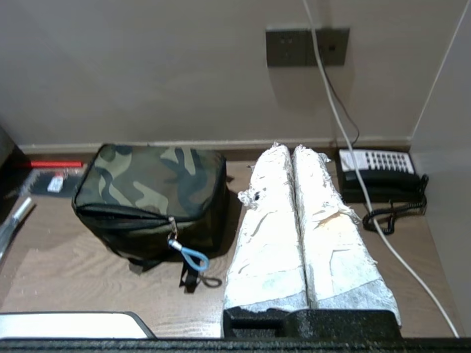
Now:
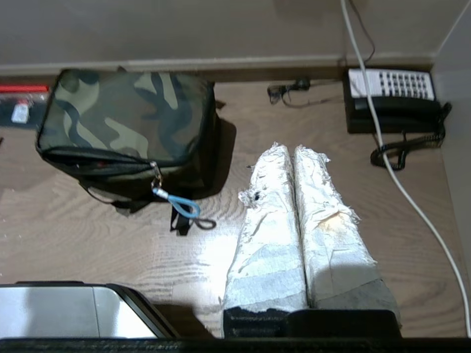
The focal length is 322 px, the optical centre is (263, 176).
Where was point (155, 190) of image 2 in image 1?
[171, 241]
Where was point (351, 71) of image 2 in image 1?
[341, 151]
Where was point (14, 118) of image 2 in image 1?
[49, 188]
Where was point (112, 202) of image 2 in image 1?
[129, 257]
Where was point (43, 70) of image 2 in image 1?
[82, 148]
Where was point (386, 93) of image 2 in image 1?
[372, 168]
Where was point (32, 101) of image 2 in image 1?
[67, 174]
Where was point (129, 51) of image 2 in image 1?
[157, 133]
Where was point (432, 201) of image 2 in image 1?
[422, 261]
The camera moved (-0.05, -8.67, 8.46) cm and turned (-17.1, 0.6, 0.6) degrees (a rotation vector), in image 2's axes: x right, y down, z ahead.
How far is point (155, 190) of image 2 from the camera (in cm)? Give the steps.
Match in image 1: (171, 241)
Lens distortion: small
With the camera's turn undone = (171, 241) rotated by (17.1, -0.6, -0.6) degrees = (169, 145)
Disparity in y = 145 - 190 = -45 px
Pixels from centre = 145 - 176 = -31 px
Depth = (focal length * move down - pixels from centre * move ahead) / disparity = (322 * (-8.67) - (-31) * 8.46) / (-45) = (-2791.74 - (-262.26)) / (-45) = -2529.48 / (-45) = 56.2 cm
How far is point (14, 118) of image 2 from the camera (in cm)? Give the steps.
Match in image 1: (49, 188)
Lens distortion: small
With the camera's turn undone = (49, 188) rotated by (17.1, -0.6, -0.6) degrees = (36, 92)
Disparity in y = 92 - 118 = -26 px
Pixels from centre = 92 - 176 = -84 px
Depth = (focal length * move down - pixels from centre * move ahead) / disparity = (322 * (-8.67) - (-84) * 8.46) / (-26) = (-2791.74 - (-710.64)) / (-26) = -2081.1 / (-26) = 80.0 cm
